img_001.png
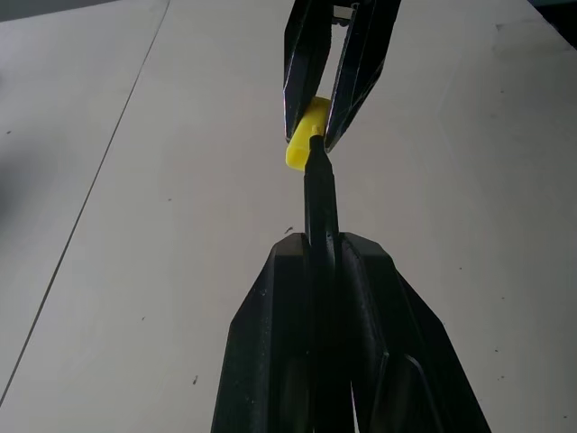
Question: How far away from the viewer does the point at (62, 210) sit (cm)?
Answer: 26.8

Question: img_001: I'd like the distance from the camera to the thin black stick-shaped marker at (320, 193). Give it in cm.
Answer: 10.3

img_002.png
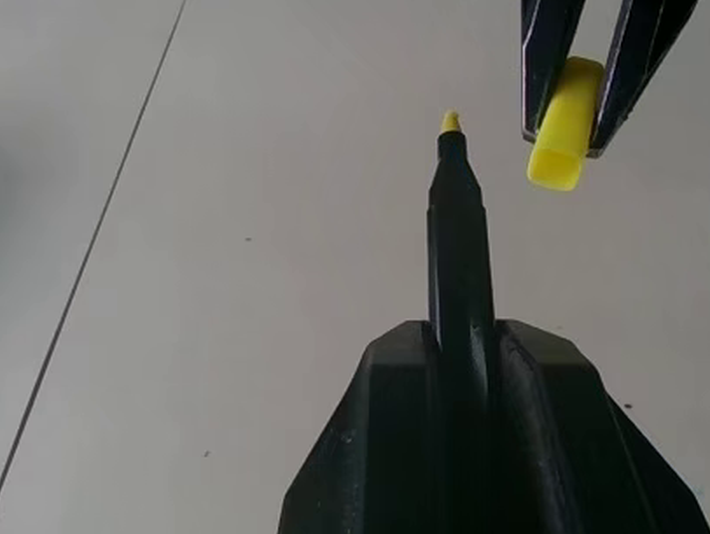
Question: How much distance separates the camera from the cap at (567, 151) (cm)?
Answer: 12.6

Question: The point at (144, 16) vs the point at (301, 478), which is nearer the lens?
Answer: point at (301, 478)

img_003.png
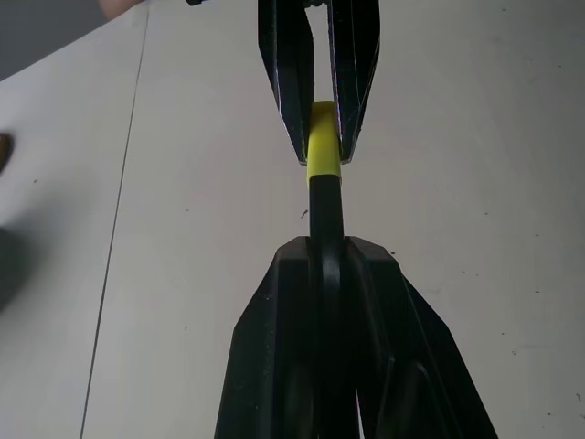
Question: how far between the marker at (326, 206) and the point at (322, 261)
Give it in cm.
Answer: 1.7

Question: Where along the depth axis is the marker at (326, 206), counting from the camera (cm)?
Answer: 9.8

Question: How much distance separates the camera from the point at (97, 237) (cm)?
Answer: 29.0

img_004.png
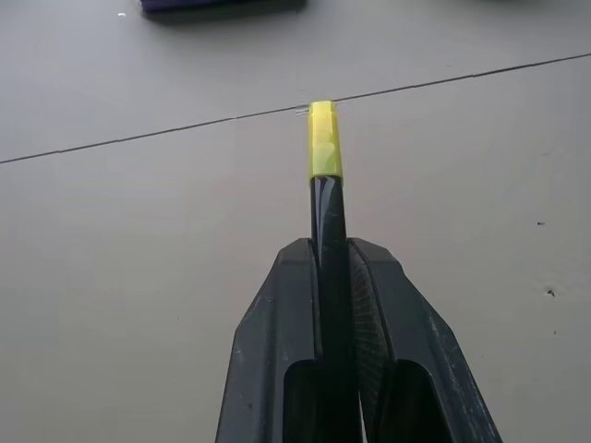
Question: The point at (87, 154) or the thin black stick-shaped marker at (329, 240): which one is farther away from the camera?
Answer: point at (87, 154)

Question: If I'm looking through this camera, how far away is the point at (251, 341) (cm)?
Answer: 6.3

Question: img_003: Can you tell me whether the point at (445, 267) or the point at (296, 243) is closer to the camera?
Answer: point at (296, 243)

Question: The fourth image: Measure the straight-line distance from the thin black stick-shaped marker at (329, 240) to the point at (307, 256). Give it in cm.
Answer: 1.3

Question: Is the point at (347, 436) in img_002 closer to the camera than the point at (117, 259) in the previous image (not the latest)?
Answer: Yes.

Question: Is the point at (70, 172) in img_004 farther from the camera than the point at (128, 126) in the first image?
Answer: No.

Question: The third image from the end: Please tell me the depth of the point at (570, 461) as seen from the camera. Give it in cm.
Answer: 6.2

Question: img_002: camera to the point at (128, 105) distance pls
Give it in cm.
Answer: 34.3

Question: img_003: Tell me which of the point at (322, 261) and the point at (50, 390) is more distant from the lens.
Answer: point at (50, 390)

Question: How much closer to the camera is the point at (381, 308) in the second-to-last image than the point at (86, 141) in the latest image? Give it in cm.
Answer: 12.9

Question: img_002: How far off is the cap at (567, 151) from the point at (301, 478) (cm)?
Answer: 8.4

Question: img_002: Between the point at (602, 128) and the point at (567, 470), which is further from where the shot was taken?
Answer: point at (602, 128)

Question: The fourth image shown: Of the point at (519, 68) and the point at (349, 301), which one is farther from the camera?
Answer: point at (519, 68)

